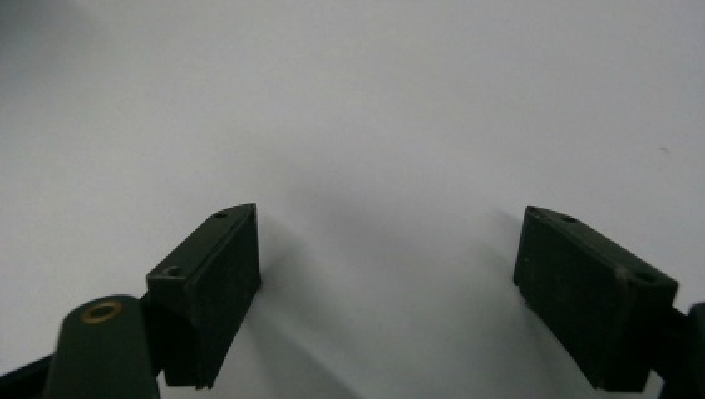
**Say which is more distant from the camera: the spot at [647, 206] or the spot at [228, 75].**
the spot at [228, 75]

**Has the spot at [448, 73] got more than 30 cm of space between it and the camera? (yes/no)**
no

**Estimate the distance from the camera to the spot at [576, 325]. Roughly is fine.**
about 7 cm

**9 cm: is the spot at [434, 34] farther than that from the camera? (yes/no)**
yes

